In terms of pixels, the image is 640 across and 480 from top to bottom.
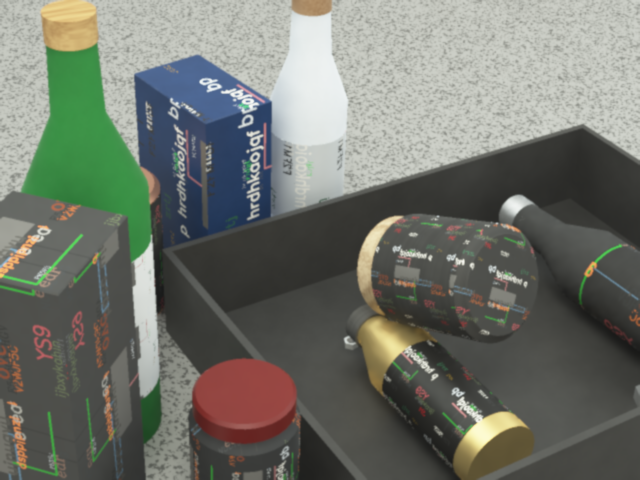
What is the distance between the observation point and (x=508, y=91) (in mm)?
1253

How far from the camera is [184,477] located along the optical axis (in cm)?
78.4

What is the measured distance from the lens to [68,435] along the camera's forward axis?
0.64 metres

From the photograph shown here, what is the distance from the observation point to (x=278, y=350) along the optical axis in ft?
2.92

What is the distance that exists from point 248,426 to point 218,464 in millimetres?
33

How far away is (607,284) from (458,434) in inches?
7.70

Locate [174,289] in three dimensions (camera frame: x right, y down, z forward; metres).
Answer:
(-0.105, 0.036, 0.866)

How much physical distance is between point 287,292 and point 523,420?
21.9 centimetres

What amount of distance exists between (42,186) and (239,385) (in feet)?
0.53

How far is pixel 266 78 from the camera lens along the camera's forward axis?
1260 millimetres

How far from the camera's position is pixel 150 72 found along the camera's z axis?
2.960ft

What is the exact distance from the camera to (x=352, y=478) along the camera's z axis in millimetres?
689

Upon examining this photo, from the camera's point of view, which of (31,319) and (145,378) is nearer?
(31,319)

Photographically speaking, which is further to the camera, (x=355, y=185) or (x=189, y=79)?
(x=355, y=185)

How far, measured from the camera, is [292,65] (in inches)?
35.40

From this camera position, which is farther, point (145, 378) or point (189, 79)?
point (189, 79)

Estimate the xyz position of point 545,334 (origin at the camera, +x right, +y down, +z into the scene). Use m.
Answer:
(0.172, 0.072, 0.915)
